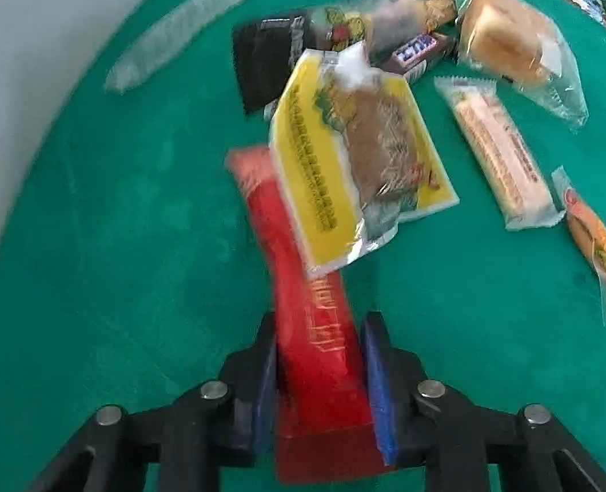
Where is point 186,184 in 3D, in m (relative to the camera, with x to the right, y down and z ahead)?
(-0.052, -0.027, 0.148)

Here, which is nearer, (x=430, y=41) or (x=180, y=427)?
(x=180, y=427)

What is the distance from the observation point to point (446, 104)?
18.8 cm

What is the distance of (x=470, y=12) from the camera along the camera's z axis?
193 millimetres

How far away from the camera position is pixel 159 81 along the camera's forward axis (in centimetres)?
16.9

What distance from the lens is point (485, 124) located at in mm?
167

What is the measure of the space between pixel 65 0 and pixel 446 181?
0.738 feet

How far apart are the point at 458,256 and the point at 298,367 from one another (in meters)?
0.094

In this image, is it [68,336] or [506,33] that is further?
[506,33]

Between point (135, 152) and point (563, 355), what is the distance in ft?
0.769

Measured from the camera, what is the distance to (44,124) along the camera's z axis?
0.143 m

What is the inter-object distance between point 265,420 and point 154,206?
103mm

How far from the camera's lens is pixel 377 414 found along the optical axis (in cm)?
8.3

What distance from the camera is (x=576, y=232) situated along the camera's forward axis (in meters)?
0.157

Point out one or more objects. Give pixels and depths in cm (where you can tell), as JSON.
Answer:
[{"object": "black packet", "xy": [265, 64], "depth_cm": 13.7}, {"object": "long red snack packet", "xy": [282, 230], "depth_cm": 11.9}, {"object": "clear packet", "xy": [185, 24]}, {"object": "small clear-wrapped snack", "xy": [597, 241]}, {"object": "chocolate bar", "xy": [417, 52], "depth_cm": 18.0}, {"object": "yellow packet", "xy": [351, 161], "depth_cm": 11.5}]

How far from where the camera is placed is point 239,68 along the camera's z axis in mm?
133

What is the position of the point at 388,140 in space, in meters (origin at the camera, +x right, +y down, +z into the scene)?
(0.032, -0.040, 0.127)
